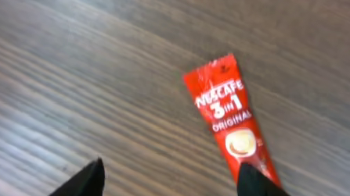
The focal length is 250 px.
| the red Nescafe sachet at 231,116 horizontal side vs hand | right |
